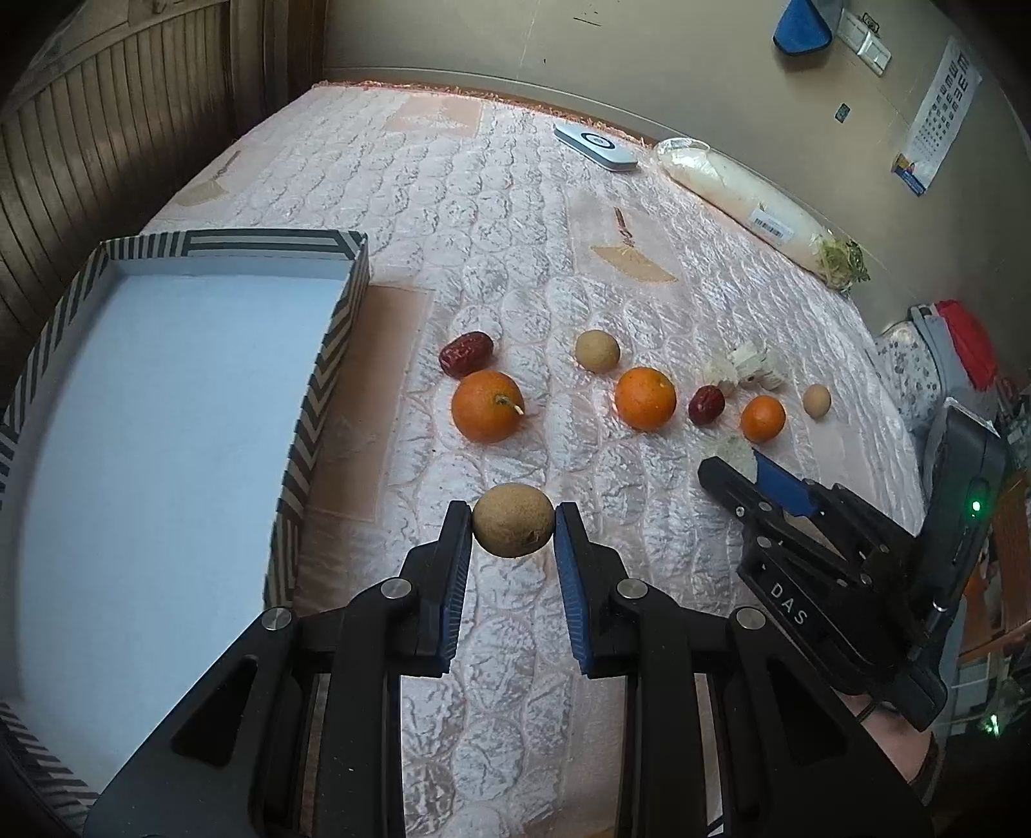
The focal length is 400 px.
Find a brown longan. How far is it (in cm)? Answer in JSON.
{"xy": [514, 529], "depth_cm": 11.1}
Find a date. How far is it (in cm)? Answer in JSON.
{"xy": [466, 354], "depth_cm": 19.2}
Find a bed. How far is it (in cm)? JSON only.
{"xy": [490, 213], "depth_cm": 27.4}
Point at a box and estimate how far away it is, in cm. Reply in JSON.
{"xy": [194, 413], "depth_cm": 15.5}
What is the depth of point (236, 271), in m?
0.192
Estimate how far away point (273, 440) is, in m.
0.162
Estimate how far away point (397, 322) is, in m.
0.207
